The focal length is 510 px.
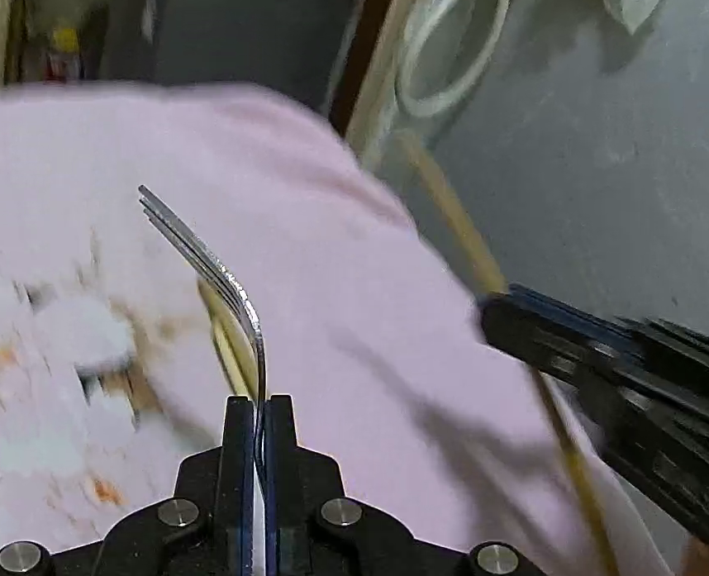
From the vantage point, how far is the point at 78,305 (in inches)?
8.26

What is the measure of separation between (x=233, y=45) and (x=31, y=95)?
0.810 meters

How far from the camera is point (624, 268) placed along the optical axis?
0.707 metres

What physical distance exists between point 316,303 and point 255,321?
0.456 ft

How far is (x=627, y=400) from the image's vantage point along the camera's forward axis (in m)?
0.133

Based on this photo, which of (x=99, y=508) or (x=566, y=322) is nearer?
(x=99, y=508)

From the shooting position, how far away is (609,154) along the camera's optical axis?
2.322 ft

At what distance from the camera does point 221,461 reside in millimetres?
89

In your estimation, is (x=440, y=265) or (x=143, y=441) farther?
(x=440, y=265)

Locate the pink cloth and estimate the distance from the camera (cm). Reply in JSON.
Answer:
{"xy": [0, 188], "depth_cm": 24.9}

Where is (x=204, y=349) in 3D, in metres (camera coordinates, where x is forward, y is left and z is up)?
(0.224, 0.068, -0.028)

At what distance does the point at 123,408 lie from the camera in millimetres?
180

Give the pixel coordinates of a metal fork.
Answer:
(216, 274)

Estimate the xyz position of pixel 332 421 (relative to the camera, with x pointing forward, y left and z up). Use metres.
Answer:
(0.218, 0.008, -0.058)

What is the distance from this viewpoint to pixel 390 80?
0.911m

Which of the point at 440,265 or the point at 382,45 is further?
the point at 382,45

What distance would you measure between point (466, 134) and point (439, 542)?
34.38 inches

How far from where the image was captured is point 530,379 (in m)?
0.291

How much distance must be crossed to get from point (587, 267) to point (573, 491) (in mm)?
603
